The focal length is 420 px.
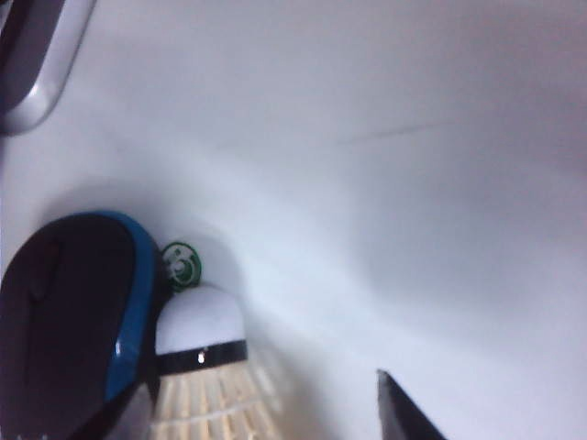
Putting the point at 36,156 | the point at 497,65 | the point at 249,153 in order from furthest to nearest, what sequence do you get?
the point at 36,156 > the point at 249,153 > the point at 497,65

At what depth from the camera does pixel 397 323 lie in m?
0.12

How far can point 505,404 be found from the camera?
4.59 inches

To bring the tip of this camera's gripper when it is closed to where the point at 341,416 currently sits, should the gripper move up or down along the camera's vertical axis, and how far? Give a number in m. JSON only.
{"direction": "down", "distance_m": 0.023}

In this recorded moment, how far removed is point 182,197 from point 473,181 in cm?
9.2

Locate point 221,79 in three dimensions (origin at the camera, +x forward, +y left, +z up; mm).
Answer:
(136, 26, 46)

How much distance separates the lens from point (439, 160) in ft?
0.39

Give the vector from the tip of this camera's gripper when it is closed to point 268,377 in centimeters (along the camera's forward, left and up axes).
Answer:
(4.2, 0.2, -1.3)

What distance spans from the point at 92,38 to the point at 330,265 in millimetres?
117

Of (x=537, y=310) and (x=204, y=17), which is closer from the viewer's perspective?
(x=537, y=310)

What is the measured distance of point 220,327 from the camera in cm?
11.8

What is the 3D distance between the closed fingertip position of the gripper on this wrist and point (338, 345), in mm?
40

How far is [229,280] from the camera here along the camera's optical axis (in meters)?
0.14

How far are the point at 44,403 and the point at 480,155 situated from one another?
0.457ft

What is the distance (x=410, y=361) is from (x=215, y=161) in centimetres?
8.7

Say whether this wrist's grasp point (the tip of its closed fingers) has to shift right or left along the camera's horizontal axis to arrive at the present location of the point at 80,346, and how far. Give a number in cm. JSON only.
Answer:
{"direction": "left", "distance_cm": 5.3}

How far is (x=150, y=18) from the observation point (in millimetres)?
142

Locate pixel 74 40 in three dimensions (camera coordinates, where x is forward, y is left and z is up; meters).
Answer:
(0.150, 0.081, 0.065)

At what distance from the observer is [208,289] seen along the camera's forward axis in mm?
133

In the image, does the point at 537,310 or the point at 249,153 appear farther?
the point at 249,153

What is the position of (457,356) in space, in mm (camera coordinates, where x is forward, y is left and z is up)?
(120, -45, -39)

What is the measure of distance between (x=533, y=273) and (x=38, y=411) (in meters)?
0.14

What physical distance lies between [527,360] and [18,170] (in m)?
0.19

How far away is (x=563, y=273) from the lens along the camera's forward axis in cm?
11.1

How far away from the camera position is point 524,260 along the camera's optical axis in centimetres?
11.4

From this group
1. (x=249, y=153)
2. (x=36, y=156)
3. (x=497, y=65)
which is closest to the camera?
(x=497, y=65)
